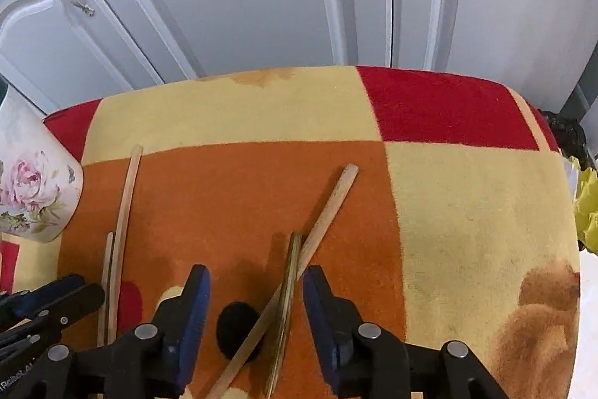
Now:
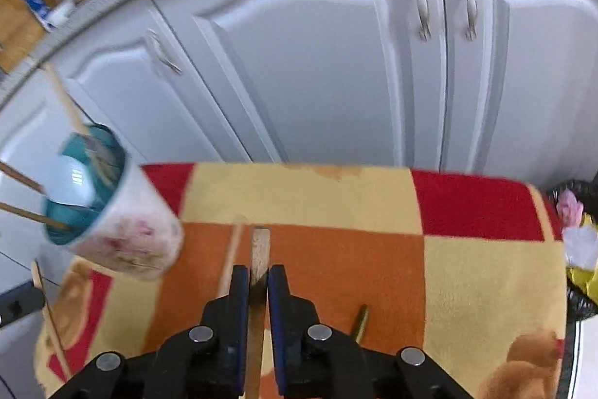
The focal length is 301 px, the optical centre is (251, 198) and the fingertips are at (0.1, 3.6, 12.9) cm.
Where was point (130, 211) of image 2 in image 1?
[7, 152]
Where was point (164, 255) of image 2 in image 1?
[59, 205]
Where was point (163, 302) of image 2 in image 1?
[65, 263]
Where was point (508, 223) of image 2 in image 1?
[491, 128]
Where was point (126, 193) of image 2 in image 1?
[0, 130]
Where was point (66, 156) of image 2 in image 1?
out of view
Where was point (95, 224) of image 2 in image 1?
out of view
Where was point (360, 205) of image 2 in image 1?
[296, 112]
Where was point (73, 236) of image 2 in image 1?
out of view
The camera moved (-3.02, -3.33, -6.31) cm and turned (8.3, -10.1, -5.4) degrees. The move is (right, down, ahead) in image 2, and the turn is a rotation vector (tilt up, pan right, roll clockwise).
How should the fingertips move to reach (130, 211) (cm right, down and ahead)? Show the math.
Same point in image 1: (7, 152)
Lens distortion: too large to triangulate
Depth ≈ 25.0 cm
Right of the camera ≈ -10.7 cm
Down from the camera ≈ 1.1 cm
From the fingertips = (right, down, depth) - fingertips = (-10.7, 1.1, 25.0) - (0.1, 3.6, 12.9) = (-10.8, -2.5, 12.1) cm
Is that point where the fingertips would close? no
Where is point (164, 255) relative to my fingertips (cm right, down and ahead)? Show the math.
Same point in image 1: (59, 205)
Lens distortion: too large to triangulate
Depth ≈ 30.2 cm
Right of the camera ≈ -9.2 cm
Down from the camera ≈ 5.9 cm
From the fingertips = (right, down, depth) - fingertips = (-9.2, 5.9, 30.2) - (0.1, 3.6, 12.9) = (-9.3, 2.3, 17.3) cm
Is that point where the fingertips would close? no
